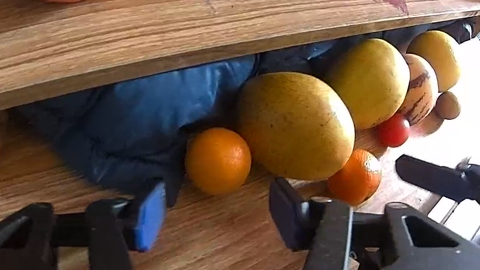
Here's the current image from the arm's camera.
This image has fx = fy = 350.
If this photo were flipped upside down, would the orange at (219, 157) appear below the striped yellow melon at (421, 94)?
No
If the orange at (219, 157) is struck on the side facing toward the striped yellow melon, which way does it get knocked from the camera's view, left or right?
Left
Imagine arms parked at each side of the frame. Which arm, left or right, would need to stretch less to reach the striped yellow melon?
Right
